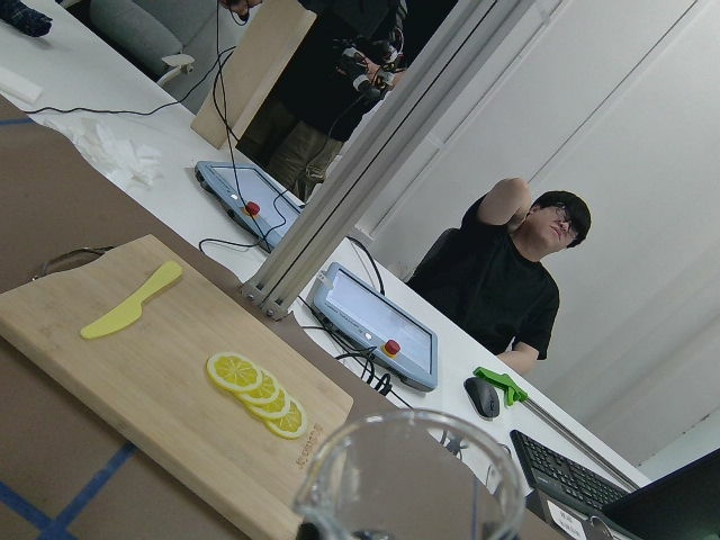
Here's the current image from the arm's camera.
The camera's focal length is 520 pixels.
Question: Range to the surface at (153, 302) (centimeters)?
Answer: approximately 55.6 cm

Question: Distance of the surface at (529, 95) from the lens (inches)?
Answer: approximately 91.0 in

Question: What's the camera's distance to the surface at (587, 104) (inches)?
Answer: approximately 89.6 in

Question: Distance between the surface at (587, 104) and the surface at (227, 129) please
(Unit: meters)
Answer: approximately 1.696 m

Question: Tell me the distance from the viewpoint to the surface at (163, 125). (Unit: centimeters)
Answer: approximately 120.7 cm

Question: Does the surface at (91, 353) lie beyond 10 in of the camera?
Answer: yes

